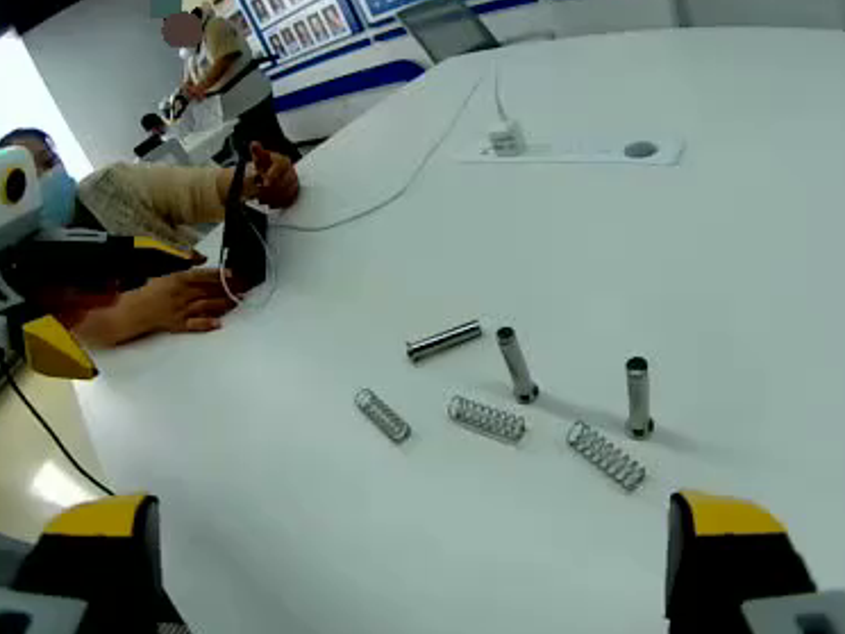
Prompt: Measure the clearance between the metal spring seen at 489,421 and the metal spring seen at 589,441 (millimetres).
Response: 27 mm.

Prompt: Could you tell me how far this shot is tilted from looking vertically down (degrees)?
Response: 53°.

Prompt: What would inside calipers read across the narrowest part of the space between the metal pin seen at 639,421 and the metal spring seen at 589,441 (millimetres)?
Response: 11 mm.

